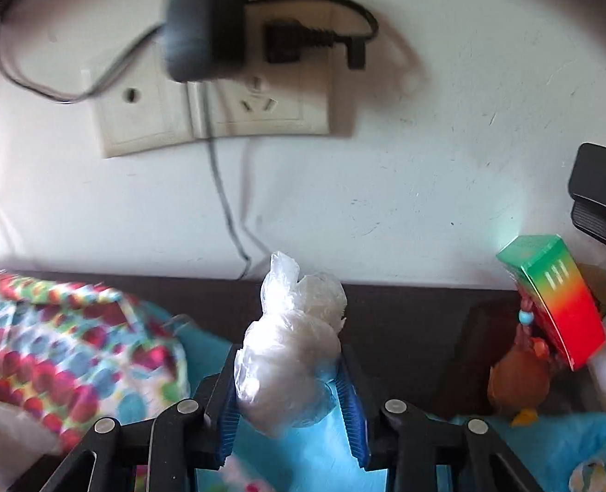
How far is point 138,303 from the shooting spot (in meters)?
0.172

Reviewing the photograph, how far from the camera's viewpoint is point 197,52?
9.3 cm

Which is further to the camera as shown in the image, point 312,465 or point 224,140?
point 224,140

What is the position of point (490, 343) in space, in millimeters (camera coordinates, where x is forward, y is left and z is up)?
(173, -145, -69)

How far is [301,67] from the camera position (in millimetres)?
137

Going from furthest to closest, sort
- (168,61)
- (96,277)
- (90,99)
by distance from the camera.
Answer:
(96,277)
(90,99)
(168,61)

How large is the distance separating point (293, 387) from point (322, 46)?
0.536 feet

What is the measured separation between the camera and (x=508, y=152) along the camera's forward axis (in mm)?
156

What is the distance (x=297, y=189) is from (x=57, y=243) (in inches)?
10.96

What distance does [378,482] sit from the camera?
0.293 feet

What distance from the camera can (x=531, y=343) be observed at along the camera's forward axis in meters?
0.130

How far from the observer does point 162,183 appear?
0.632ft

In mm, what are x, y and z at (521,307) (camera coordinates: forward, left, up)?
(149, -151, -36)

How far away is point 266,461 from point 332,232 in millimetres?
159

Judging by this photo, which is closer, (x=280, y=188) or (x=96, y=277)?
(x=280, y=188)

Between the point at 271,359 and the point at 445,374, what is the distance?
0.135 meters

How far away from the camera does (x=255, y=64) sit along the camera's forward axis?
137 millimetres

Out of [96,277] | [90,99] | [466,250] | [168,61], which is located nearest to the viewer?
[168,61]

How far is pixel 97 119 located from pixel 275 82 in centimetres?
13.5

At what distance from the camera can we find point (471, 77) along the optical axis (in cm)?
13.3

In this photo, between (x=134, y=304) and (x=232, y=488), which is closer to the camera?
(x=232, y=488)

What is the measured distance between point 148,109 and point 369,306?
0.214m

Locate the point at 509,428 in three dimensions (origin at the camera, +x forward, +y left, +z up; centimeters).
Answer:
(11.1, -12.9, -10.4)
